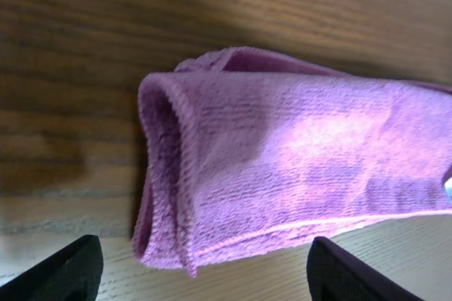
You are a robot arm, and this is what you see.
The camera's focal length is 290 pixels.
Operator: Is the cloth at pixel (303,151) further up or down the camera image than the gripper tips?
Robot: In the camera image, the cloth at pixel (303,151) appears further up.
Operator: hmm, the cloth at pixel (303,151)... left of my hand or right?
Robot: Right, judging by the image.
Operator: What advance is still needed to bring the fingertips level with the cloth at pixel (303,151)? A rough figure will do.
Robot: Approx. 6 centimeters.
